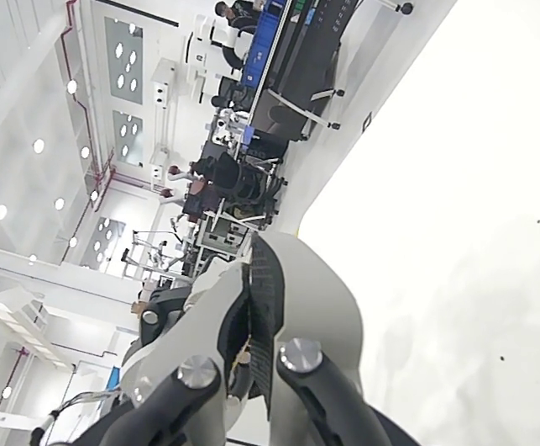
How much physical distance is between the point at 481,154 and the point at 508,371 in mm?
158

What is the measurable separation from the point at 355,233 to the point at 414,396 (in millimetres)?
222

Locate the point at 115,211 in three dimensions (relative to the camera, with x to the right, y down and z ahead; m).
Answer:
(-2.258, -0.218, 5.753)

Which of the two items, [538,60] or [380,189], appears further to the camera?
[380,189]

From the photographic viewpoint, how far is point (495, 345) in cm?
24.8

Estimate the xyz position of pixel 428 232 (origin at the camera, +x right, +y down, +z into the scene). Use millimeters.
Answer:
(133, 6, 351)

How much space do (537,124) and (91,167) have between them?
628.6cm

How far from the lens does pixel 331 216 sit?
1.918ft

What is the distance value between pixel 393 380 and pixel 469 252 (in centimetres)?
12.3

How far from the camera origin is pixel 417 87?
1.448ft

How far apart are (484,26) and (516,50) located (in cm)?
5.8

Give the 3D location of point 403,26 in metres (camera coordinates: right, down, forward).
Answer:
(0.811, -1.202, 2.600)

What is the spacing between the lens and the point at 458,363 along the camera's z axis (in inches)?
10.71

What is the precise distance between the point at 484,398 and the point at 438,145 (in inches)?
8.53

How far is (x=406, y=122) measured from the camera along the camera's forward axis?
445 millimetres

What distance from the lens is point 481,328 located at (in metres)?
0.263

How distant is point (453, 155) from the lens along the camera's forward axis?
1.137 feet

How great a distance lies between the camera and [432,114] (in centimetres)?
39.7

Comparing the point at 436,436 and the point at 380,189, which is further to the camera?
the point at 380,189

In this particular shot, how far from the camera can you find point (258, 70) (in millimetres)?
3262

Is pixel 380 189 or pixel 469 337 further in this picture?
pixel 380 189
